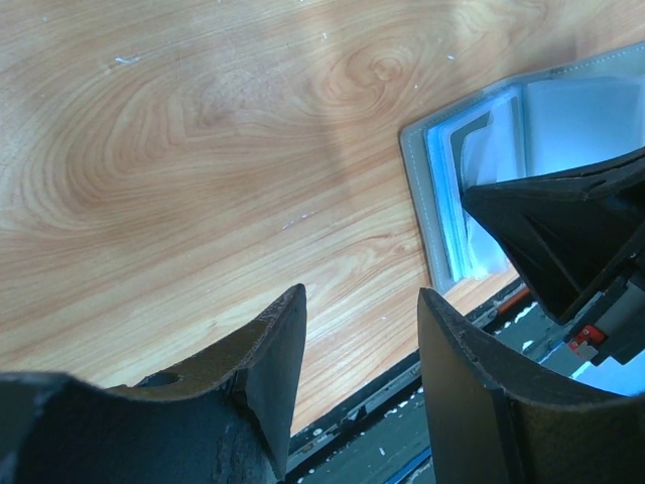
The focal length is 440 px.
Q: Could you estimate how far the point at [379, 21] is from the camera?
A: about 18.7 cm
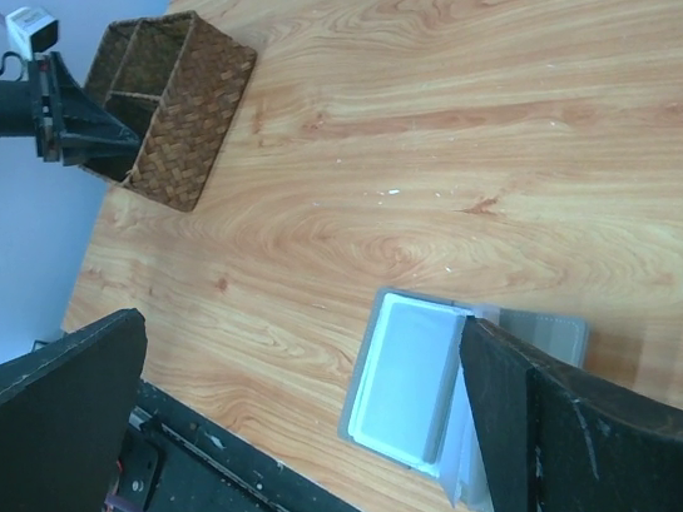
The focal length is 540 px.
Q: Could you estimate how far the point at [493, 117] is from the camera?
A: about 35.4 cm
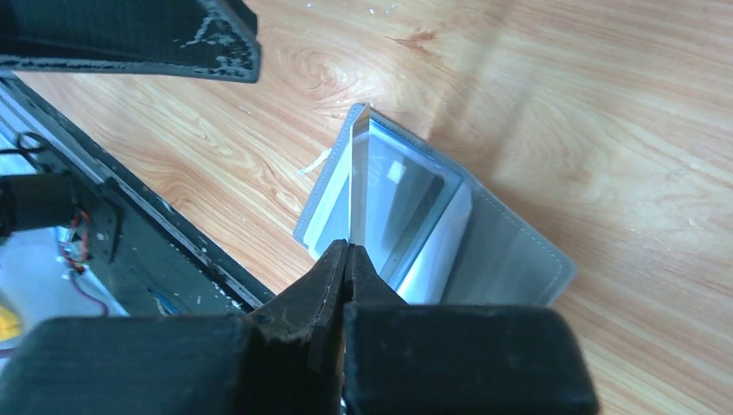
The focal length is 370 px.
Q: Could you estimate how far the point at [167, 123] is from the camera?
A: about 33.7 cm
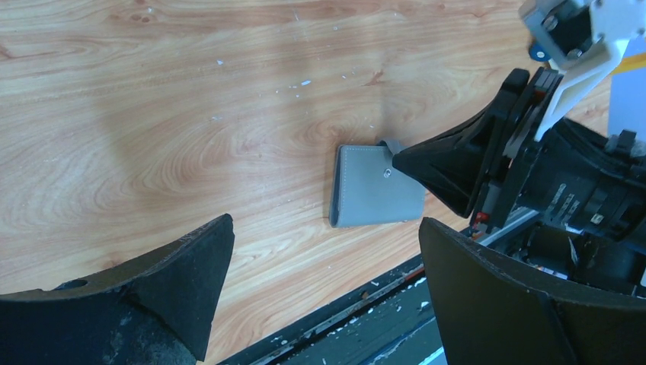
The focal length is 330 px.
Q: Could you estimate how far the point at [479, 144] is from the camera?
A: about 21.2 cm
